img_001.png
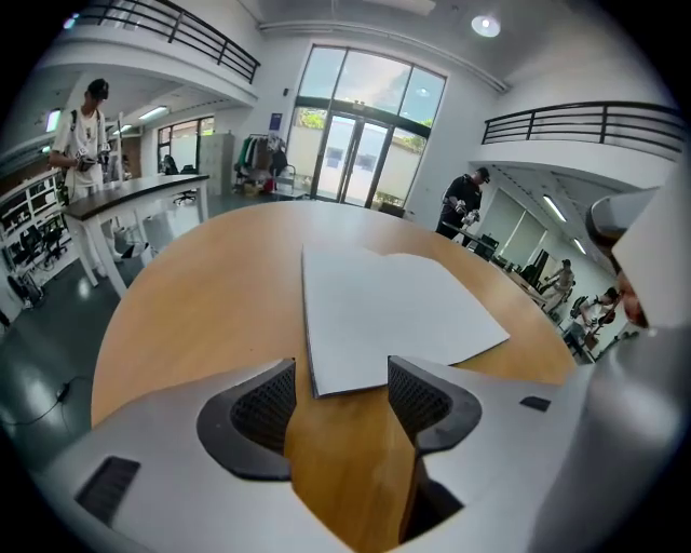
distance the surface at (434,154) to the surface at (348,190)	7.2 feet
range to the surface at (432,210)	11.5 feet
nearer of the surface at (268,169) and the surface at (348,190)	the surface at (268,169)
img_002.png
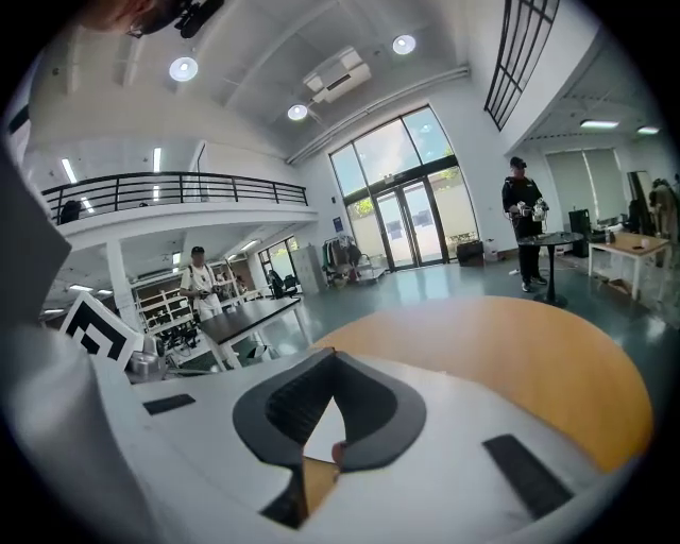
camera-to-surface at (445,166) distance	9.5 feet
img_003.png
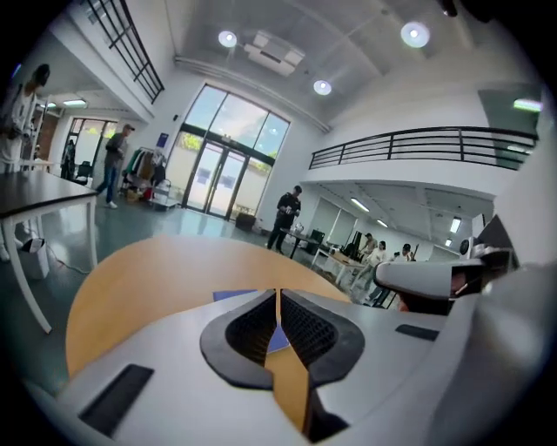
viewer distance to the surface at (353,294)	8.3 feet
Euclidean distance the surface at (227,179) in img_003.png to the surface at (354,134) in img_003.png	12.8 feet
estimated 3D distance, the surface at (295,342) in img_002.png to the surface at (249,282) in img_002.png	17.0 feet
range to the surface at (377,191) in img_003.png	9.2 feet
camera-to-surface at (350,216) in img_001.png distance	1.5 feet
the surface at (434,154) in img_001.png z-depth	9.2 feet
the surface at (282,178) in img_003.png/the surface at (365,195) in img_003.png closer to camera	the surface at (365,195) in img_003.png
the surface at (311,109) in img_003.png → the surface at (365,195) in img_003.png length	11.3 feet
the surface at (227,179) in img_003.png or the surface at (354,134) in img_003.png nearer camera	the surface at (354,134) in img_003.png
